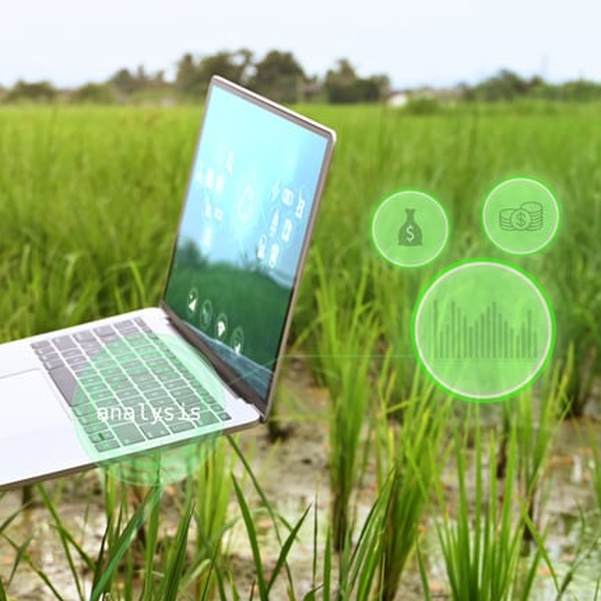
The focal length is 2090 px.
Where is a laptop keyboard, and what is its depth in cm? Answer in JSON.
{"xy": [126, 385], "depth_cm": 166.0}
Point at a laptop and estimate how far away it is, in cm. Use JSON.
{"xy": [165, 338], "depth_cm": 174.7}
